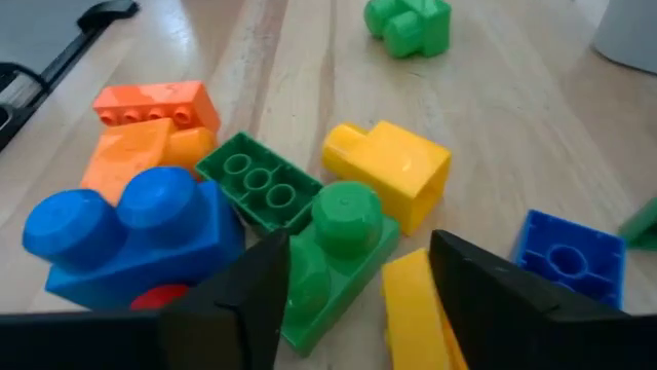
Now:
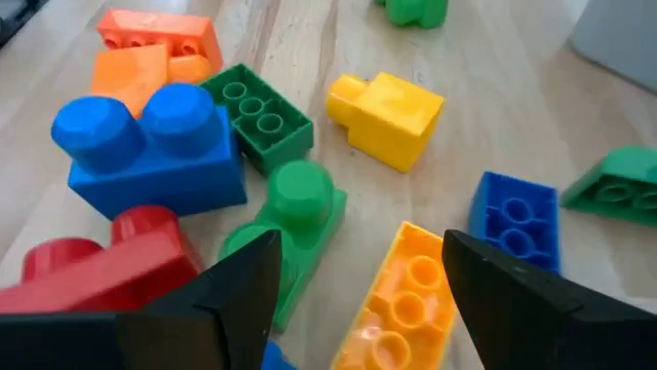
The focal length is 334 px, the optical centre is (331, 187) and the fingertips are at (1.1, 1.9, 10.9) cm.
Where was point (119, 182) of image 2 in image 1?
[100, 280]
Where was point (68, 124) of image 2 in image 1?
[38, 229]
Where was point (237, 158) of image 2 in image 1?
[233, 240]
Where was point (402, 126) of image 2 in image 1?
[399, 186]
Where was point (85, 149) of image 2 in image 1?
[58, 252]
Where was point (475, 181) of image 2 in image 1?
[513, 228]
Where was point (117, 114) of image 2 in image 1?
[91, 209]
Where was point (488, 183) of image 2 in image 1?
[530, 223]
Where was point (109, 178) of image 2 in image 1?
[88, 277]
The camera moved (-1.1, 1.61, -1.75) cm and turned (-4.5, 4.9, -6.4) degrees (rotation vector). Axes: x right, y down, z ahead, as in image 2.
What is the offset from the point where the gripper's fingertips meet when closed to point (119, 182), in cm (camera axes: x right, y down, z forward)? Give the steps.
Same point in image 1: (100, 280)
Lens distortion: small
Without the rotation = (100, 280) rotated by (4.5, -4.9, 6.4) degrees = (51, 229)
Shift in x = 51 - 119 = -68 px
Pixels from centre = 51 - 331 = -280 px
Depth = (focal length * move right - pixels from centre * move ahead) / shift = (334 * (-1.1) - (-280) * (-1.75)) / (-68) = (-367.4 - 490) / (-68) = -857.4 / (-68) = 12.6 cm
Right of the camera = (x - centre x) * depth / focal length = (119 - 331) * 12.6 / 334 = -8.0 cm
Down from the camera = (y - centre y) * depth / focal length = (182 - 187) * 12.6 / 334 = -0.2 cm
Offset = (right, down, depth) - fingertips = (-8.0, -0.2, 12.6) - (1.1, 1.9, 10.9) = (-9.1, -2.1, 1.7) cm
Would closing now pinch that exact spot? no
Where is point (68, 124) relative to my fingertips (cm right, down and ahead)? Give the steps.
Same point in image 1: (38, 229)
Lens distortion: small
Without the rotation = (38, 229) rotated by (4.5, -4.9, 6.4) degrees = (-17, 168)
Shift in x = -17 - 68 = -85 px
Pixels from centre = -17 - 331 = -348 px
Depth = (focal length * move right - pixels from centre * move ahead) / shift = (334 * (-1.1) - (-348) * (-1.75)) / (-85) = (-367.4 - 609) / (-85) = -976.4 / (-85) = 11.5 cm
Right of the camera = (x - centre x) * depth / focal length = (68 - 331) * 11.5 / 334 = -9.1 cm
Down from the camera = (y - centre y) * depth / focal length = (124 - 187) * 11.5 / 334 = -2.2 cm
Offset = (right, down, depth) - fingertips = (-9.1, -2.2, 11.5) - (1.1, 1.9, 10.9) = (-10.2, -4.1, 0.6) cm
Would closing now pinch that exact spot? no
